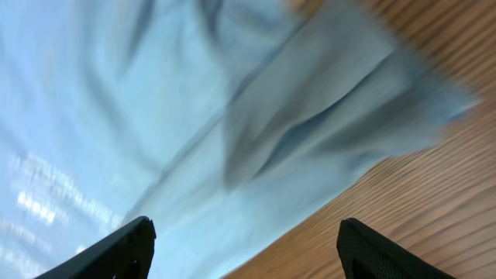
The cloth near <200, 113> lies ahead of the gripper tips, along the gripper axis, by 3 in.
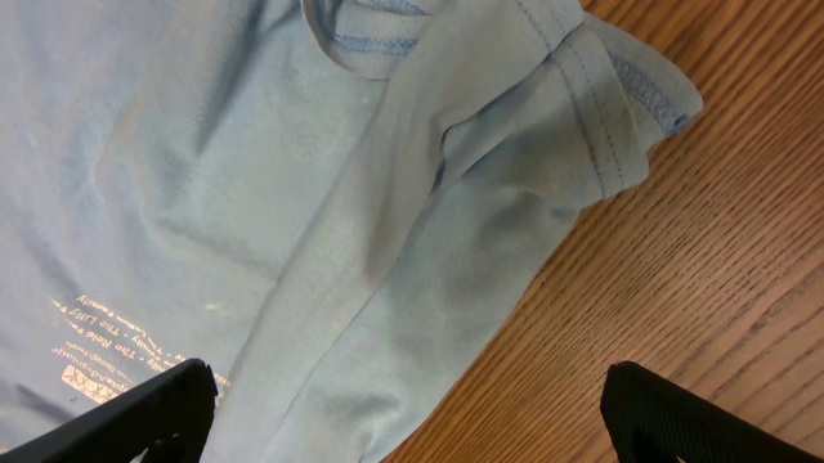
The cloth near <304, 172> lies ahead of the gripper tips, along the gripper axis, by 4 in.
